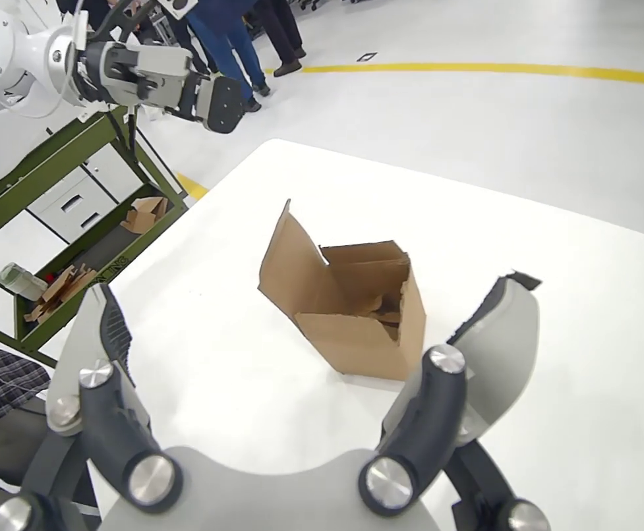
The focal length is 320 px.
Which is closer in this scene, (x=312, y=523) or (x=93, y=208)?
(x=312, y=523)

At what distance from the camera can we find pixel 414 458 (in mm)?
65

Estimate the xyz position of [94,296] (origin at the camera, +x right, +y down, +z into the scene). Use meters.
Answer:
(-0.077, 0.011, 0.097)

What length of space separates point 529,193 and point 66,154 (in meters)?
1.334

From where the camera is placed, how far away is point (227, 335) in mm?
407

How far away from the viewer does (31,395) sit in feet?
1.776

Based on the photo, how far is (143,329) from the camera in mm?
460

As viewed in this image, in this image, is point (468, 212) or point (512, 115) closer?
point (468, 212)

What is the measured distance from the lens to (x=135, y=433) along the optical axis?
64mm

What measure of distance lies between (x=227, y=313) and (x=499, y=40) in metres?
2.020

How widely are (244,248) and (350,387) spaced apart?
275mm

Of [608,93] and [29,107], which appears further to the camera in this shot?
[608,93]

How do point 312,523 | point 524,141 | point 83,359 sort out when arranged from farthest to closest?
point 524,141 → point 83,359 → point 312,523

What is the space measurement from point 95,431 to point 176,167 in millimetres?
2270

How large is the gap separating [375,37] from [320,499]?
2.706m

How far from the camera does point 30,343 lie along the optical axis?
75.8 cm

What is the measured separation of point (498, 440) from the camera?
0.261 meters

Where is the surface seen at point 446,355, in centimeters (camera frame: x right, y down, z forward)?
(3.0, 2.2, 8.1)

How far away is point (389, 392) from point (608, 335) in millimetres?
194

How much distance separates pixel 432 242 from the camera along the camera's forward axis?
1.291 ft

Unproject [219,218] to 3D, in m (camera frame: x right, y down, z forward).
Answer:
(-0.190, -0.086, 0.560)

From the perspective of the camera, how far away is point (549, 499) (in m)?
0.228

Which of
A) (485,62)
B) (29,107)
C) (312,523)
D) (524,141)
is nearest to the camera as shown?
(312,523)
